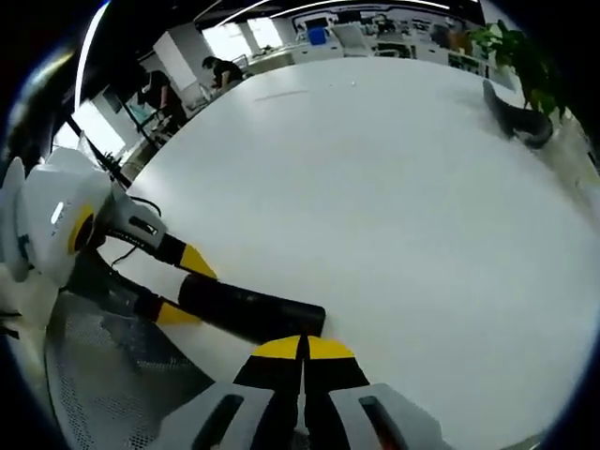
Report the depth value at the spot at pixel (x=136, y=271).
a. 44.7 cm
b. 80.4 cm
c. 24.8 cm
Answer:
c. 24.8 cm
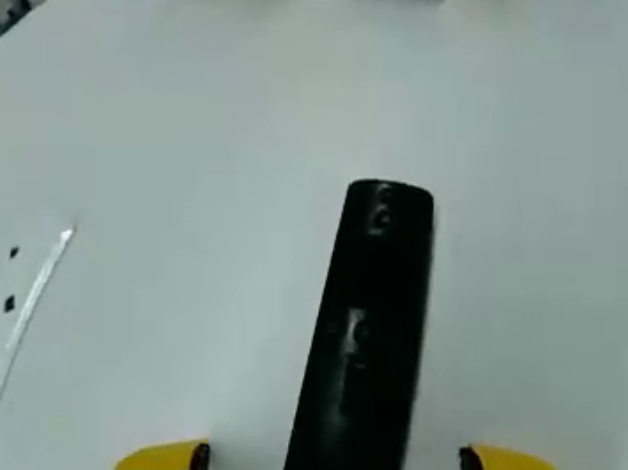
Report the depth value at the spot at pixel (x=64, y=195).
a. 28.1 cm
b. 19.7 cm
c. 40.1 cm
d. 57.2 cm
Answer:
b. 19.7 cm
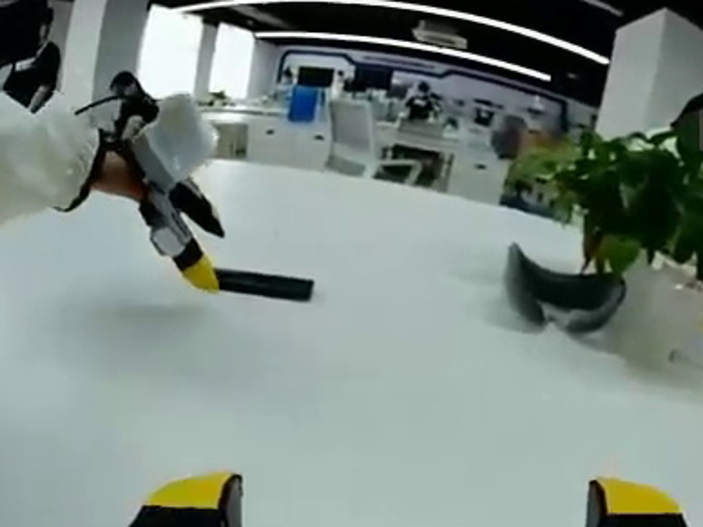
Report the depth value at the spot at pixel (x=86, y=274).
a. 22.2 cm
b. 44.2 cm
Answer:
b. 44.2 cm
